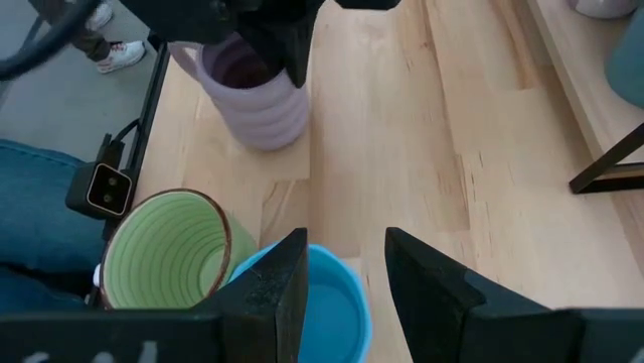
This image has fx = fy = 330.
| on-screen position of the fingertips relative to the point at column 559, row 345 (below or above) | above |
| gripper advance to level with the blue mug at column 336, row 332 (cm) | 11 |
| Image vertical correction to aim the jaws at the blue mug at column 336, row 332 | down |
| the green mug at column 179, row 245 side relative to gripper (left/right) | left |
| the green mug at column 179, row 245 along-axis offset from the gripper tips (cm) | 13 |
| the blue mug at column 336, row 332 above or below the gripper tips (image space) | below |
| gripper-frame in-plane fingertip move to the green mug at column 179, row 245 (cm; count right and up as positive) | [-12, -8] |
